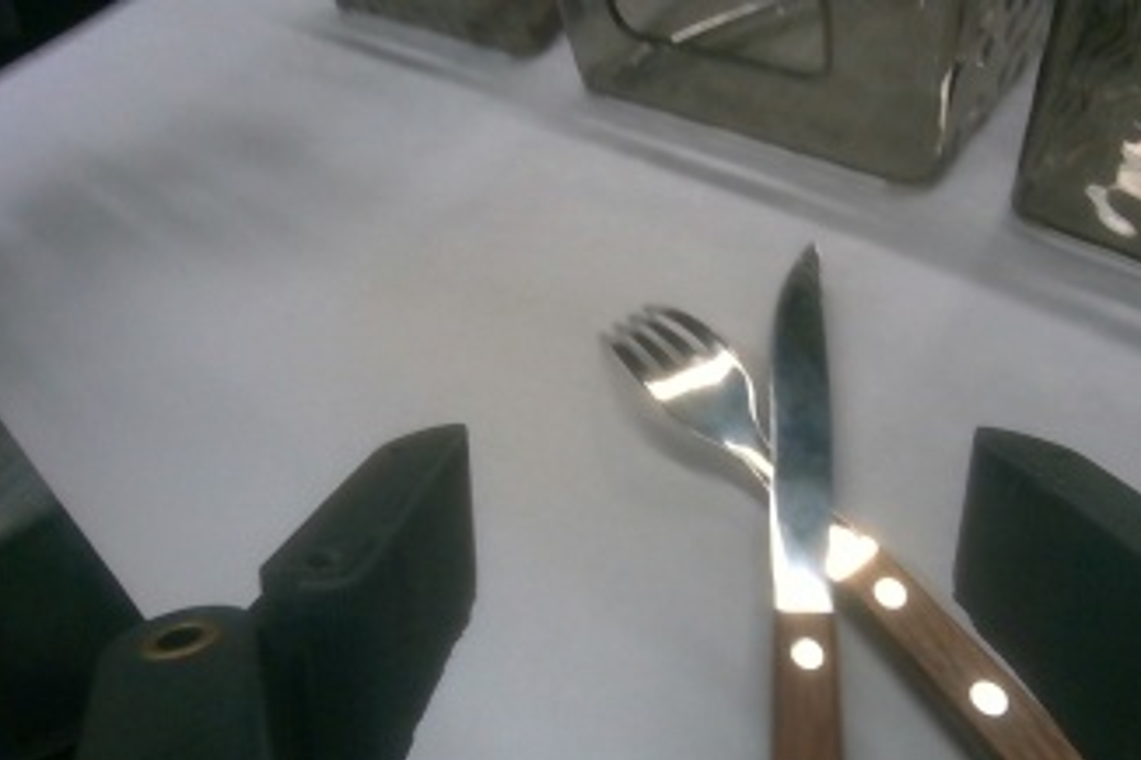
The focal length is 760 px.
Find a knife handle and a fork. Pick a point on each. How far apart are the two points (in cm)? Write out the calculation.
Knife handle: at (799, 677), depth ~ 15.3 cm
Fork: at (680, 358), depth ~ 20.5 cm
Gap in the image plane ~ 7.2 cm
Depth gap = 20.5 - 15.3 = 5.2 cm
Total distance = sqrt(gap in the image plane**2 + depth gap**2) = sqrt(7.2**2 + 5.2**2) = 8.9 cm
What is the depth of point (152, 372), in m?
0.265
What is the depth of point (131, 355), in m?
0.273
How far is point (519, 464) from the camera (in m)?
0.211
